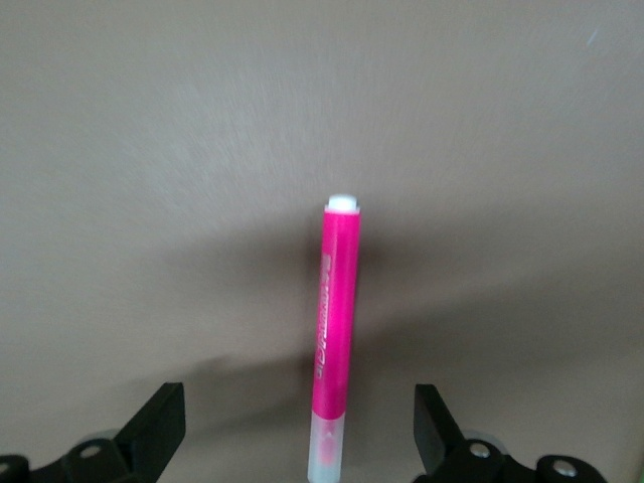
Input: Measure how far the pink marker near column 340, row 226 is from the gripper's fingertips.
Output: 7.2 cm
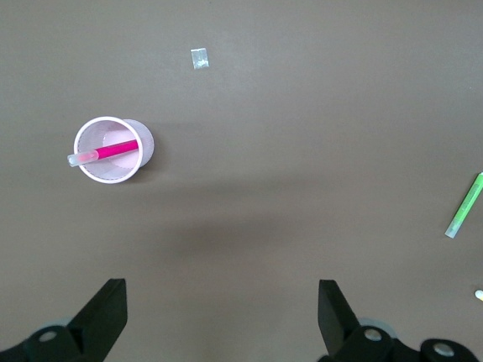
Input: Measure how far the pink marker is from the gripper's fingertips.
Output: 34.1 cm
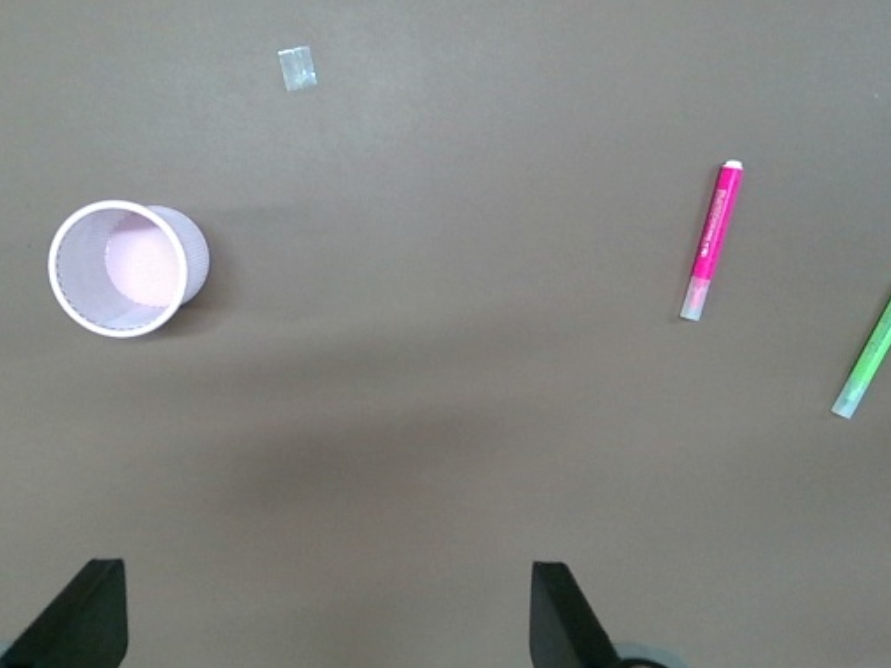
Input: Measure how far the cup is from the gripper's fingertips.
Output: 42.7 cm
